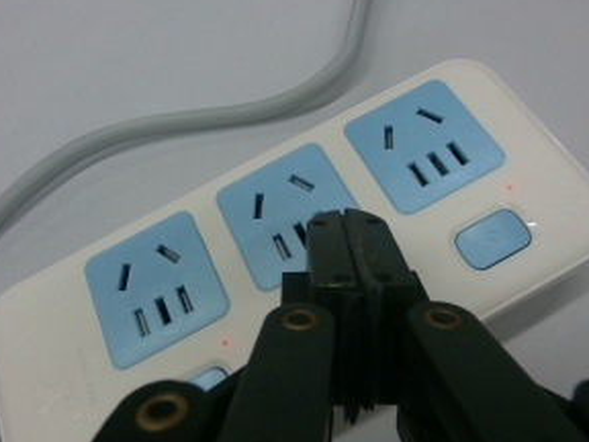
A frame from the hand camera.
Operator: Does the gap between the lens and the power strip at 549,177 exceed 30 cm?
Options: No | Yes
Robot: No
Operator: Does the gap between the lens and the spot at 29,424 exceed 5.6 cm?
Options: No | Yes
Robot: Yes
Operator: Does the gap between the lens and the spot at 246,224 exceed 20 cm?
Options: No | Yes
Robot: No
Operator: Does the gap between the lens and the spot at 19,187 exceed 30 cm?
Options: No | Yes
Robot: No
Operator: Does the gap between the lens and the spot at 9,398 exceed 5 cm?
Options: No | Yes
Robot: Yes
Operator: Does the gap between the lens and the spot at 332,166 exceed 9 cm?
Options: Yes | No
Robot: Yes
